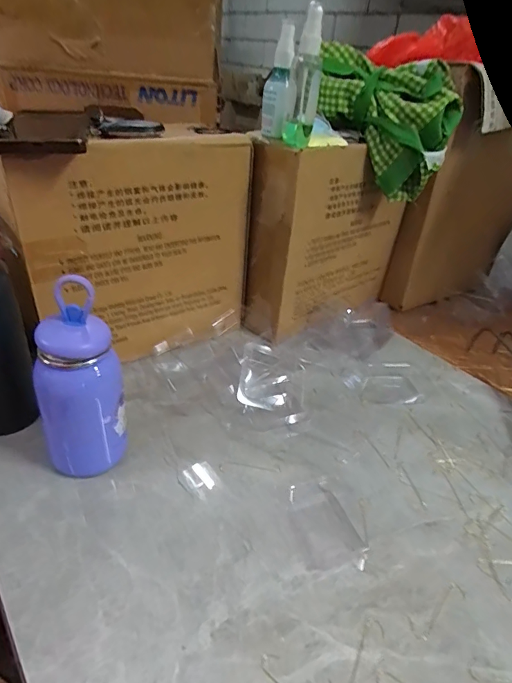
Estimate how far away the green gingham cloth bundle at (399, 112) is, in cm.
58.3
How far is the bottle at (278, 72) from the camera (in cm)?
51.5
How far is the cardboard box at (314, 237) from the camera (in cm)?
66.6
